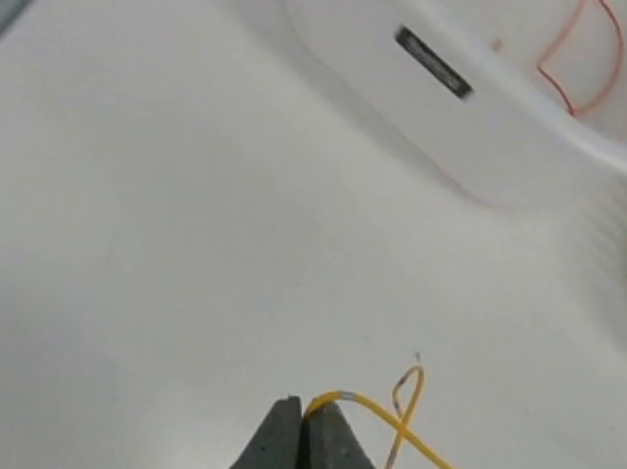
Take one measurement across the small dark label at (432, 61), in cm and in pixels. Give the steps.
Real span ≈ 4.6 cm
Edge pixels: (398, 31), (468, 94)
Span in the image = √((468 - 398)² + (94 - 31)²) = 94 px
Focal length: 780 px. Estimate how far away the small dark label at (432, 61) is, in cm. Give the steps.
Distance = focal length × real span / span in the image = 780 × 4.6 / 94 = 38.2 cm
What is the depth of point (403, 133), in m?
0.455
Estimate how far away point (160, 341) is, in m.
0.422
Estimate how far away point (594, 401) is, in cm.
47.5
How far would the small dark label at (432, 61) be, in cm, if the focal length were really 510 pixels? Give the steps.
Distance = focal length × real span / span in the image = 510 × 4.6 / 94 = 25.0 cm
